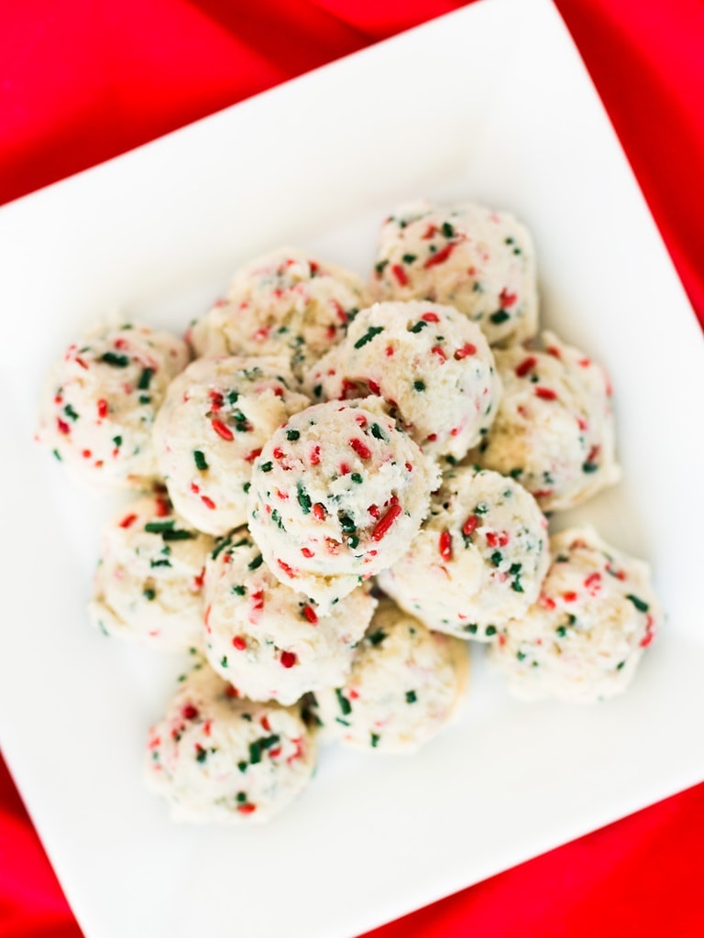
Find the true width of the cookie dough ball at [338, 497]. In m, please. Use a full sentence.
The estimated width of the cookie dough ball at [338, 497] is 0.04 m.
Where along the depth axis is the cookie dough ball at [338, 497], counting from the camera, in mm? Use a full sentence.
In this image, the depth of the cookie dough ball at [338, 497] is roughly 274 mm.
